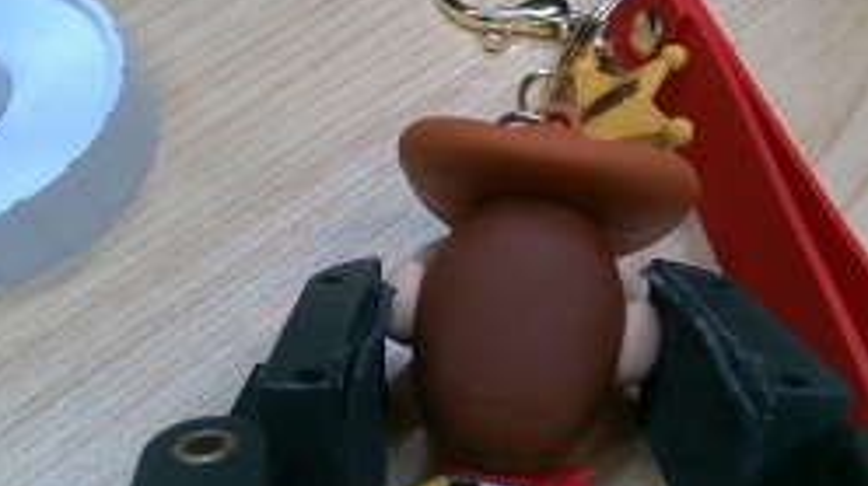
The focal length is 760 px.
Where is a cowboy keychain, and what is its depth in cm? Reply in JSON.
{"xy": [558, 183], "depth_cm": 8.1}
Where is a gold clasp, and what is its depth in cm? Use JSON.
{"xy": [540, 19], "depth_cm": 14.6}
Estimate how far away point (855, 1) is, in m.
0.15
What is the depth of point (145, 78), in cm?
13.6
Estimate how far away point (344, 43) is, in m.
0.14
